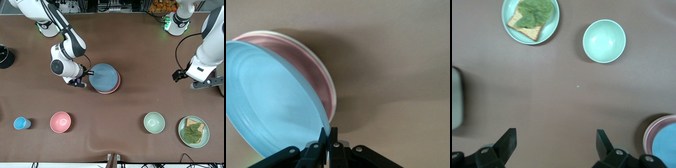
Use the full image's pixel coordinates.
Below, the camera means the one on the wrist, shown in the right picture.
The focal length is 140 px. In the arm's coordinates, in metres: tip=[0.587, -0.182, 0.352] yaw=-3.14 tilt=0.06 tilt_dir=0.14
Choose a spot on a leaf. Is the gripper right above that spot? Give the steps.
Leaf: pixel (530, 19)
Going straight down, the gripper lands at: (567, 92)
Offset right in the picture ≈ -0.119 m
Offset up in the picture ≈ 0.256 m
Picture right, in the arm's axes = (cos(yaw), sin(yaw)) = (cos(-3.14), sin(-3.14)) = (-1.000, -0.002)
Picture up, in the arm's axes = (-sin(yaw), cos(yaw)) = (0.002, -1.000)
Move = offset right × picture right + offset up × picture up = -0.119 × (-1.000, -0.002) + 0.256 × (0.002, -1.000) = (0.120, -0.256) m
Goal = tip + move = (0.587, -0.182) + (0.120, -0.256) = (0.707, -0.438) m
Distance to move = √(0.120² + (-0.256)²) = 0.283 m
Lined up (within 0.02 m)? 0.283 ≥ 0.02, so no
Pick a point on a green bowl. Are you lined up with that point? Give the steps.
Green bowl: pixel (604, 41)
Going straight down, the gripper lands at: (567, 92)
Offset right in the picture ≈ 0.132 m
Offset up in the picture ≈ 0.184 m
Picture right, in the arm's axes = (cos(yaw), sin(yaw)) = (cos(-3.14), sin(-3.14)) = (-1.000, -0.002)
Picture up, in the arm's axes = (-sin(yaw), cos(yaw)) = (0.002, -1.000)
Move = offset right × picture right + offset up × picture up = 0.132 × (-1.000, -0.002) + 0.184 × (0.002, -1.000) = (-0.132, -0.184) m
Goal = tip + move = (0.587, -0.182) + (-0.132, -0.184) = (0.455, -0.366) m
Distance to move = √((-0.132)² + (-0.184)²) = 0.226 m
Lined up (within 0.02 m)? 0.226 ≥ 0.02, so no
